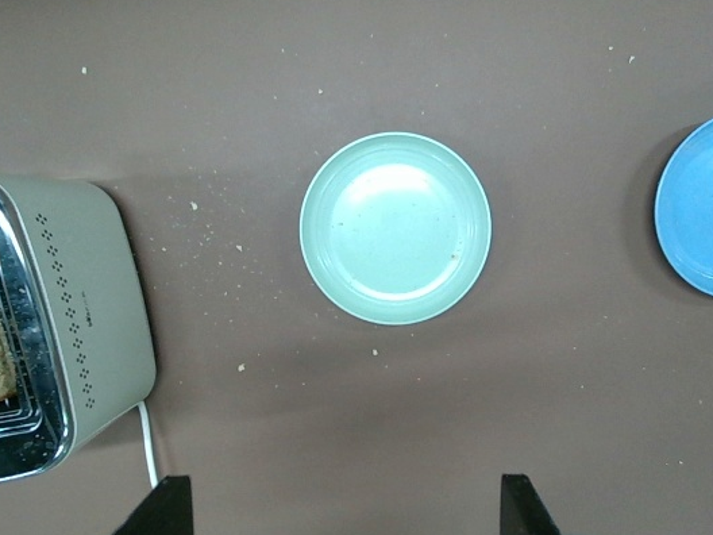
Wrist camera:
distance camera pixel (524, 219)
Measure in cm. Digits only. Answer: 55.3
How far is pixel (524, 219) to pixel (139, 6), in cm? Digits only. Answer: 45.7
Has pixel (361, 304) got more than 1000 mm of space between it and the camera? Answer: no
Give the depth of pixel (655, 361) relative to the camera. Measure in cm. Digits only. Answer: 56.0
